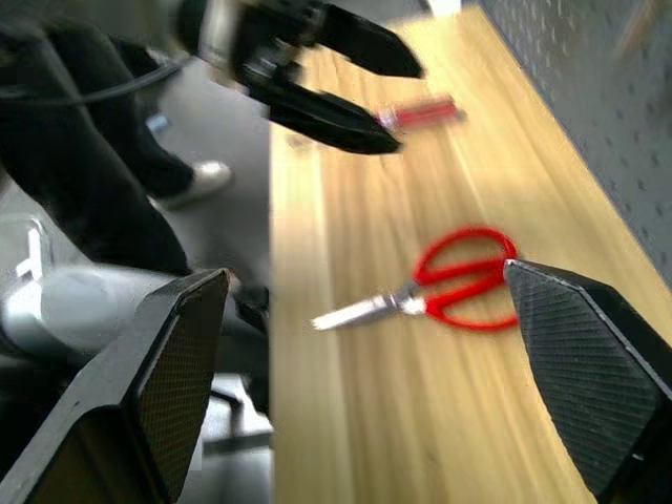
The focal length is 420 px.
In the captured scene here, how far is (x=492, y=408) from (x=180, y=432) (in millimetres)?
242

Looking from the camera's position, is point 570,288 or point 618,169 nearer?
point 570,288

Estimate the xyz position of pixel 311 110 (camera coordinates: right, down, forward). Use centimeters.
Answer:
(-1.1, -7.7, 22.9)

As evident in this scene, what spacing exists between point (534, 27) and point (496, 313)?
0.311 metres

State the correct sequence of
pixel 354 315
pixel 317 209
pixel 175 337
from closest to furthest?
pixel 175 337
pixel 354 315
pixel 317 209

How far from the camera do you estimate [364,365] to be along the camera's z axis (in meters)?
0.300

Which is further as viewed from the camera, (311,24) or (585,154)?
(585,154)

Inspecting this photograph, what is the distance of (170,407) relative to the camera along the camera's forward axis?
0.069 metres

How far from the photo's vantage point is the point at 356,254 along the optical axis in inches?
14.16

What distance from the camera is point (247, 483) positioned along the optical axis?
36.24 inches

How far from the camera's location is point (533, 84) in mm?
434

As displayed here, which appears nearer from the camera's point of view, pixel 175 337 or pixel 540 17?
pixel 175 337

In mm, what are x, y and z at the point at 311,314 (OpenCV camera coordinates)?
(-16, 52, 334)

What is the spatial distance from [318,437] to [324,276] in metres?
0.128

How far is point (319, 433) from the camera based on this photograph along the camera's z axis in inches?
11.03

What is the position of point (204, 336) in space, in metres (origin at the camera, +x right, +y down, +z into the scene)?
(-0.026, 0.018, 0.087)

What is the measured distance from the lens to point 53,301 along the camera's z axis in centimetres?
35.3

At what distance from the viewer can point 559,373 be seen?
0.081 metres

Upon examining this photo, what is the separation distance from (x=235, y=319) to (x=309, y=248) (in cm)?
15.6

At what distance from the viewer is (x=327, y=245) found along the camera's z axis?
0.373 m

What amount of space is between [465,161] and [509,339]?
18.2 cm

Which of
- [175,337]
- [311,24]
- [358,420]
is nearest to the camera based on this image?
[175,337]

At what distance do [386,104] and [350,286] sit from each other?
0.781 ft
